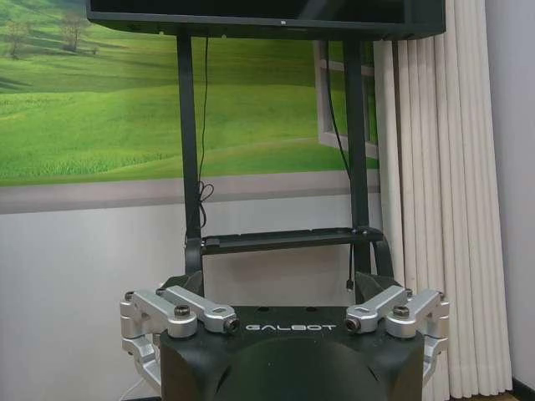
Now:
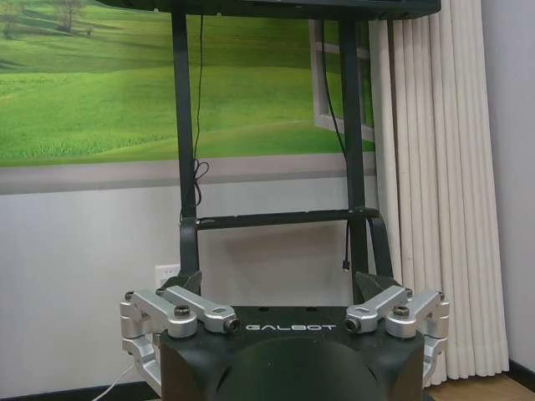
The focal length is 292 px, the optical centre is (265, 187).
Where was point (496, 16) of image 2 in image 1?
[501, 35]
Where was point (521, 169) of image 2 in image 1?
[525, 189]
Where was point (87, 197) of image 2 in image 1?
[92, 216]
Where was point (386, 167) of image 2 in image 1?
[390, 186]
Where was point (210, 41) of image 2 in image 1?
[214, 59]
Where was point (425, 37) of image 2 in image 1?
[430, 56]
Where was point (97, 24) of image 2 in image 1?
[102, 43]
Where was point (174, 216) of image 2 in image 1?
[178, 236]
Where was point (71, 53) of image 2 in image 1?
[76, 72]
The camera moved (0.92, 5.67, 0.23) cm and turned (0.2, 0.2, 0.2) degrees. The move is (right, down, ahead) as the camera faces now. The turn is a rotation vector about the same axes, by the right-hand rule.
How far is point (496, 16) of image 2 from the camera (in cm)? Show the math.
Same point in image 1: (501, 35)
Lens distortion: small
With the camera's turn undone = (501, 35) rotated by (-0.2, -0.2, -0.2) degrees = (498, 36)
Parallax in y = 36 - 16 = 20 px
Pixels from centre = 36 - 187 = -151 px
Depth = (focal length * move down - pixels from centre * move ahead) / parallax = (292 * 5.67 - (-151) * 0.23) / 20 = (1655.64 - (-34.73)) / 20 = 1690.37 / 20 = 84.5 cm
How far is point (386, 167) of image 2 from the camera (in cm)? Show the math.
Same point in image 1: (390, 186)
Lens distortion: small
With the camera's turn undone = (390, 186) rotated by (-0.2, -0.2, -0.2) degrees = (389, 187)
Parallax in y = 187 - 167 = 20 px
Pixels from centre = 187 - 187 = 0 px
Depth = (focal length * move down - pixels from centre * move ahead) / parallax = (292 * 5.67 - 0 * 0.23) / 20 = (1655.64 - 0) / 20 = 1655.64 / 20 = 82.8 cm
